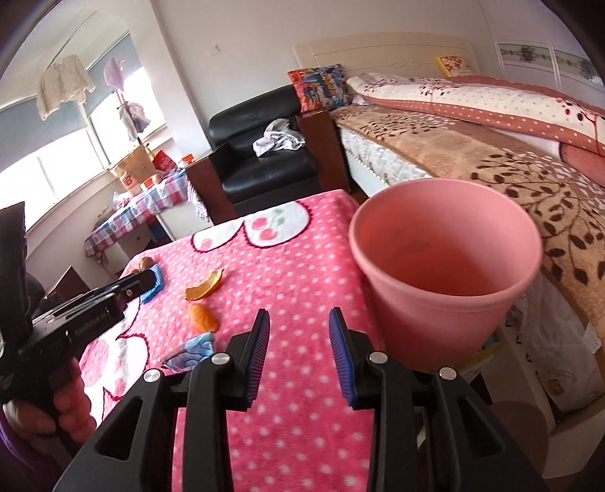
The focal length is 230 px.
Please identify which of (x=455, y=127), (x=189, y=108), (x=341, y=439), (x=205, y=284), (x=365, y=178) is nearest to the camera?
(x=341, y=439)

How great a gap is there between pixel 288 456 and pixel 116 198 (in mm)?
2344

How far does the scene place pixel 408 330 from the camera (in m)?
0.21

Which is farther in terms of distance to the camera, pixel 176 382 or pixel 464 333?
pixel 464 333

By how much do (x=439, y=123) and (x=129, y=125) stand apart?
6.974ft

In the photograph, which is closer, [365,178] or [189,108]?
[365,178]

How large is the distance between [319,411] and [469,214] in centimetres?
31.7

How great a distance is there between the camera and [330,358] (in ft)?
0.58

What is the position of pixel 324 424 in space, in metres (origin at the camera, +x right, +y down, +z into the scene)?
(0.017, 0.121, 0.135)

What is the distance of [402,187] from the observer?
296mm

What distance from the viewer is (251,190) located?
1.31 meters

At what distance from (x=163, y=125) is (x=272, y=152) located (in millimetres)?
1200

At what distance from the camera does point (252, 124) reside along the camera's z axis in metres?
1.53

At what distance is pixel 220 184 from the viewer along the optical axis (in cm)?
129.2

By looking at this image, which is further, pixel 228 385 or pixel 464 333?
pixel 464 333

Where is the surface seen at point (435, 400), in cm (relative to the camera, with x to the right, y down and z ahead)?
(4.6, 4.9, 5.9)

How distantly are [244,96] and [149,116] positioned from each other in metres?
0.93

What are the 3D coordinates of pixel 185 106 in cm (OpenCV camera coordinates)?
(-95.4, -124.6, 145.9)

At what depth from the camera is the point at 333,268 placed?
255 mm

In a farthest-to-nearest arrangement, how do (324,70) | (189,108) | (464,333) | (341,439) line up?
(189,108), (324,70), (464,333), (341,439)

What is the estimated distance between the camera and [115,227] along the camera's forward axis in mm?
1385

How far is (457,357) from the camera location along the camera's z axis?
21.5cm

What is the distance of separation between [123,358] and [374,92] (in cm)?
146.6
